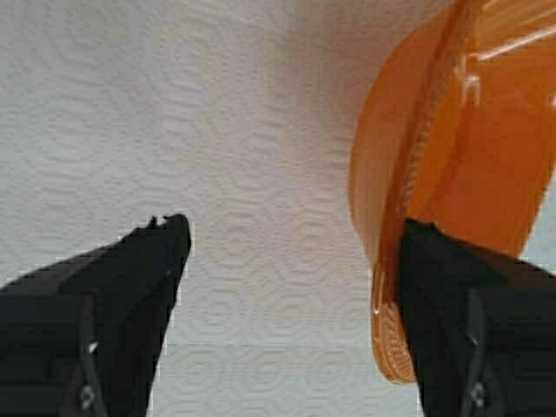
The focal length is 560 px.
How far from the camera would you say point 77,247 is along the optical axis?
0.208 metres

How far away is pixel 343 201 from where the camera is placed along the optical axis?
0.805ft

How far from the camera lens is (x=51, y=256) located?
0.203 m

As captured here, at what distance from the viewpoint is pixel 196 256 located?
23.0 cm

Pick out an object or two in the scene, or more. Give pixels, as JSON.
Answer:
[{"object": "orange bowl", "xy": [469, 131]}, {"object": "white paper towel", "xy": [218, 112]}]

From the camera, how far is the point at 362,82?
8.81 inches
